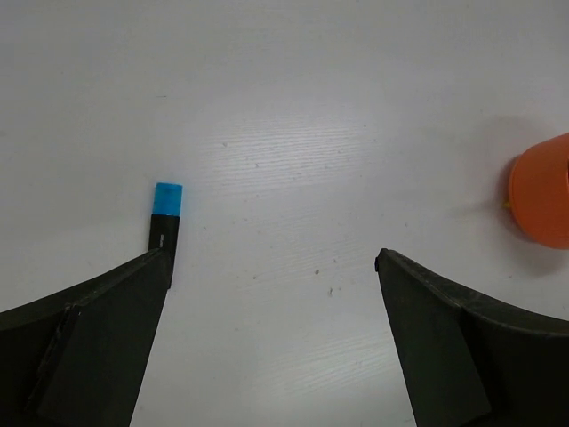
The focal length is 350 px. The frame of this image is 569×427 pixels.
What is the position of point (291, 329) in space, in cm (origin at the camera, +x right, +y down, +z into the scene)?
(0.4, 11.9, 37.3)

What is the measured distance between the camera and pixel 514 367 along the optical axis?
6.2 cm

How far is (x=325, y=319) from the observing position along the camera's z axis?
384 mm

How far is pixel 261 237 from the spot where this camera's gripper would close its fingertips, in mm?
228

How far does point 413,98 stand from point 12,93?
0.45m

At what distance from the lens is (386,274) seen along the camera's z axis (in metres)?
0.14

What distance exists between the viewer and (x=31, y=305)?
0.09 metres

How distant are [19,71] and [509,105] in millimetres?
597

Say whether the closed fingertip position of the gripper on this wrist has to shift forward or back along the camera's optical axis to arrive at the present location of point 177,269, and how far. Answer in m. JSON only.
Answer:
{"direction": "forward", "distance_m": 0.201}

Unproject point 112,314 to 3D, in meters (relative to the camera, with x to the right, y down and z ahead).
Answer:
(-0.051, 0.028, 0.101)

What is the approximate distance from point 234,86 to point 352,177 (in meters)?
0.17

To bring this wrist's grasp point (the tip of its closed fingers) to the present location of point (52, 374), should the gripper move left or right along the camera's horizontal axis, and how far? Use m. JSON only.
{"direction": "left", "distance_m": 0.046}

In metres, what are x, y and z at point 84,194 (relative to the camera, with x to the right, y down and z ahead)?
(-0.198, -0.023, 0.336)

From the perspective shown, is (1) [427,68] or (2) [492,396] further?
(1) [427,68]

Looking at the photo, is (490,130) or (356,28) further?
(490,130)

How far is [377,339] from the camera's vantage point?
39.7cm

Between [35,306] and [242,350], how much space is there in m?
0.29

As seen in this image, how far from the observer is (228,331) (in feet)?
1.17

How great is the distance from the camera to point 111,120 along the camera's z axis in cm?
35.0

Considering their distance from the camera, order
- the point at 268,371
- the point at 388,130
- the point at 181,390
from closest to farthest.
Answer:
the point at 181,390, the point at 268,371, the point at 388,130

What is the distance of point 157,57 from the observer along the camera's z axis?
36.9cm

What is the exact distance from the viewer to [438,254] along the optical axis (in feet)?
1.41

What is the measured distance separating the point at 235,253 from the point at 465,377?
0.30 m

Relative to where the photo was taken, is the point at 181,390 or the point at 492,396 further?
the point at 181,390

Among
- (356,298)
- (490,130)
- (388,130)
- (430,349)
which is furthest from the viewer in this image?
(490,130)

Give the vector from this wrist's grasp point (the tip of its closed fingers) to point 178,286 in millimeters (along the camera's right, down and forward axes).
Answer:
(-104, 53, 199)

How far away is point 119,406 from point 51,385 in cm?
3.7
